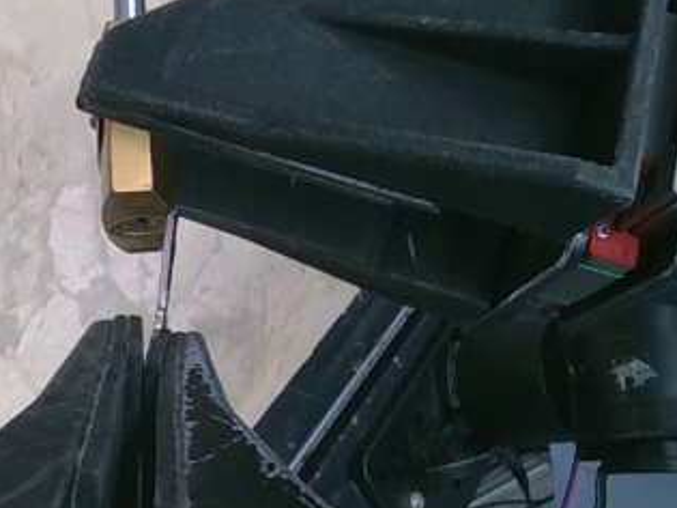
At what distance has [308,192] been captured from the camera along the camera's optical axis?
0.611ft

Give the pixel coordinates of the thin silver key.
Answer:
(168, 250)

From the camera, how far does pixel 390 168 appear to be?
0.14 m

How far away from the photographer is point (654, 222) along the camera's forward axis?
0.15 meters

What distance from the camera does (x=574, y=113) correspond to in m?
0.14

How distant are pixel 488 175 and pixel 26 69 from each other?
0.882ft

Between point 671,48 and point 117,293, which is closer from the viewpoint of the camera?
point 671,48

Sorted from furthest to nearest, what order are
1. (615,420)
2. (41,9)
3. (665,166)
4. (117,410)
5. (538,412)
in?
1. (538,412)
2. (615,420)
3. (41,9)
4. (665,166)
5. (117,410)

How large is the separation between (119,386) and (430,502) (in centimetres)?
38.4

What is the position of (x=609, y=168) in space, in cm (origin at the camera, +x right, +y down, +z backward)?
(3.5, -1.1, -12.8)

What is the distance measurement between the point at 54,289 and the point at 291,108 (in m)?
0.23

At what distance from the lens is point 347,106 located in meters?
0.14

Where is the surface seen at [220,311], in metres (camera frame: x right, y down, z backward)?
(-0.053, 0.025, -0.406)

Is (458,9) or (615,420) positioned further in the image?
(615,420)

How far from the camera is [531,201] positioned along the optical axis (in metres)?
0.14

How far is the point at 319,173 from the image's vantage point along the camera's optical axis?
0.15 meters

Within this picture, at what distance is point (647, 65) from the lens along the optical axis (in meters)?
0.13

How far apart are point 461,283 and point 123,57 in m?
0.08
